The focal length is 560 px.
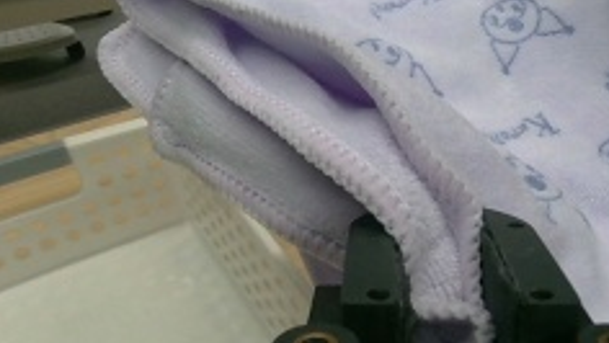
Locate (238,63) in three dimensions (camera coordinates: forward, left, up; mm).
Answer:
(135, 14, 25)

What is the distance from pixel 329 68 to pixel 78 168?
0.862 ft

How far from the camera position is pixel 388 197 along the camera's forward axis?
0.098 m

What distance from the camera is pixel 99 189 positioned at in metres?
0.373

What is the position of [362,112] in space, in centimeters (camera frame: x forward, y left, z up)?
(13.6, -1.4, 1.4)

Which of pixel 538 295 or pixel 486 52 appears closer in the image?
pixel 538 295

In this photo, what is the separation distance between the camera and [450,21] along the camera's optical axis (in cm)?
18.7

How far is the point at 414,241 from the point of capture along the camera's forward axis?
96 mm

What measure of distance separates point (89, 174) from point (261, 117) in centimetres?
27.6

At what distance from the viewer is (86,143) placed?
14.09 inches

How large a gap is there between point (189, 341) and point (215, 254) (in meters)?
0.062

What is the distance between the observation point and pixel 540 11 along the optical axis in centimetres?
19.0

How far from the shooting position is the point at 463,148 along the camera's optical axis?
12.1cm

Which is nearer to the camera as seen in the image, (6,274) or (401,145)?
(401,145)

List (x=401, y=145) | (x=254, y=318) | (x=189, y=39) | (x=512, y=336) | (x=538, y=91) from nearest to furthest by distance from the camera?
(x=512, y=336), (x=401, y=145), (x=189, y=39), (x=538, y=91), (x=254, y=318)

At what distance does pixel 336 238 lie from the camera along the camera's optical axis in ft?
0.385

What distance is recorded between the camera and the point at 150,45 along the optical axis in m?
0.170

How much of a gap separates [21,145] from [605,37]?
0.459 m

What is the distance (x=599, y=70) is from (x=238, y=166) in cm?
12.9

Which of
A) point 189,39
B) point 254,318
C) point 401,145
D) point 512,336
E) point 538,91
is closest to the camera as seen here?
point 512,336

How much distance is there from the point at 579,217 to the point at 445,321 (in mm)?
72

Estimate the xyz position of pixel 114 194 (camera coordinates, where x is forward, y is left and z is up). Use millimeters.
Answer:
(379, 120, -16)

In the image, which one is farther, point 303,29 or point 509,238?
point 303,29
